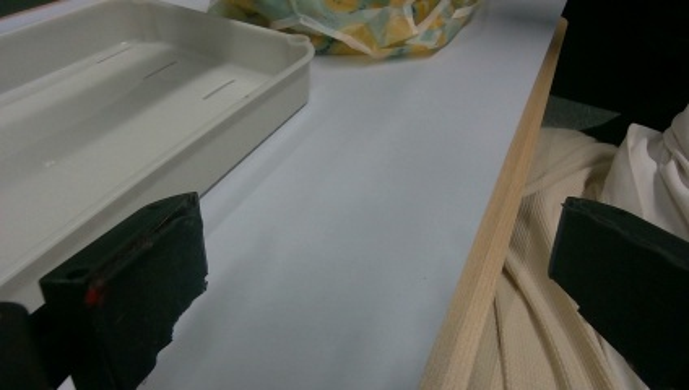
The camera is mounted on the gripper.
### Find the distance between pixel (330, 242) and the camera.
A. 33 cm
B. 18 cm
B

### Tell me: pixel (343, 160) or pixel (436, 31), which is nearer the camera?
A. pixel (343, 160)
B. pixel (436, 31)
A

### between pixel (304, 358) and pixel (420, 207) which is further from camera
A. pixel (420, 207)
B. pixel (304, 358)
A

